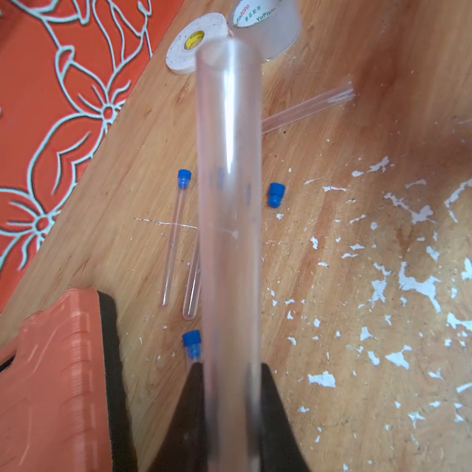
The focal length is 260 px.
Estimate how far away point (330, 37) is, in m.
0.323
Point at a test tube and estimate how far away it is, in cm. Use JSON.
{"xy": [184, 174], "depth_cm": 33.7}
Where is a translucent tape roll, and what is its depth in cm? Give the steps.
Position in the image: (265, 22)
Edge pixels: (230, 30), (300, 30)
Size in the image = 300 - 230 = 70 px
Physical size ≈ 9.3 cm
Distance from the camera = focal length * physical size / size in the image = 260 * 9.3 / 70 = 34.5 cm
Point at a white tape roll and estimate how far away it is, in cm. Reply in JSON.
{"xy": [207, 28], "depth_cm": 45.5}
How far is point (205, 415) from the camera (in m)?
0.071
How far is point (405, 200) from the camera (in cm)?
21.5
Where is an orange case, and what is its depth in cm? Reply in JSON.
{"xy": [24, 418], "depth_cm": 23.7}
